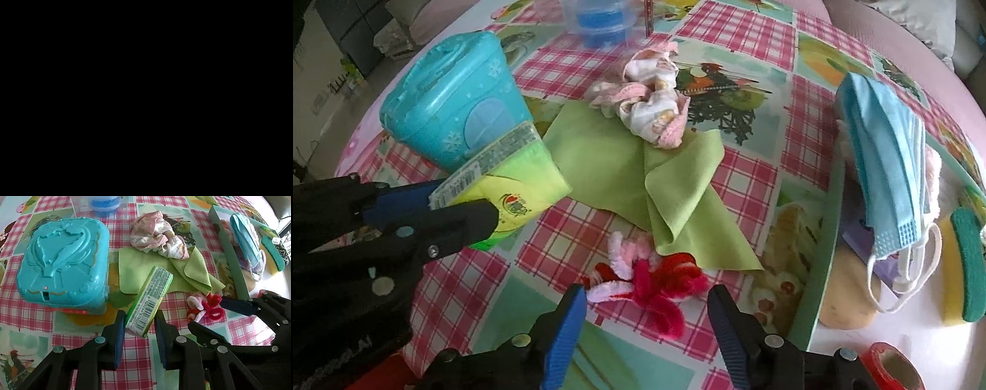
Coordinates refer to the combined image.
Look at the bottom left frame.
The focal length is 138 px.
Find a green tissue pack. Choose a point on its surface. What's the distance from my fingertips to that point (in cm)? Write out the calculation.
Where the fingertips would meet: at (138, 314), depth ≈ 13.1 cm
Green tissue pack: at (152, 295), depth ≈ 11.6 cm
Forward = object depth − fingertip depth = 11.6 − 13.1 = -1.5 cm
Right of the fingertips ≈ 1.2 cm
Down from the fingertips ≈ -2.1 cm
Distance = √(forward² + right² + down²) = √((-1.5)² + 1.2² + (-2.1)²) = 2.8 cm
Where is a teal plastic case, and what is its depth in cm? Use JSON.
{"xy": [63, 259], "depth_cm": 8.8}
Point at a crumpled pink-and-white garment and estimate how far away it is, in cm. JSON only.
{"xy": [157, 234], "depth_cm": 18.2}
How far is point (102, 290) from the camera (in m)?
0.10
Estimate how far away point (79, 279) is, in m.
0.09
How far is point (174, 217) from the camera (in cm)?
24.9
